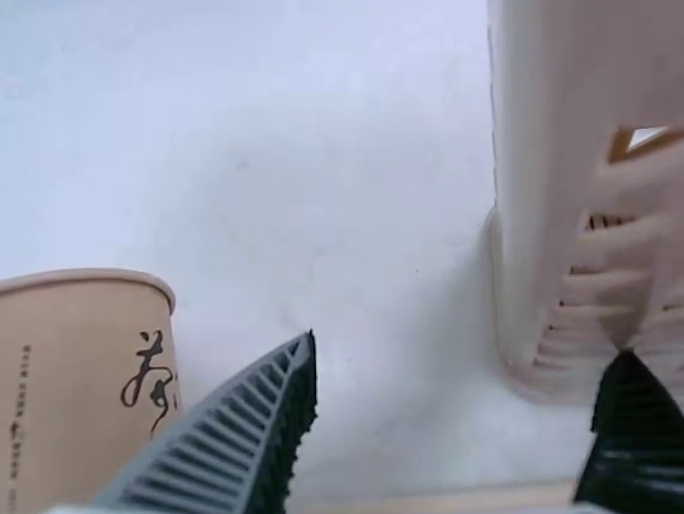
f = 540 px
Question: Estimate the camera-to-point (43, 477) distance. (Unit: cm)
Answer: 12.6cm

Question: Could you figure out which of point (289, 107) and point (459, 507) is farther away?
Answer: Point (289, 107)

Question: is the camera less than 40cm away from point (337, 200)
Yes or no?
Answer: Yes

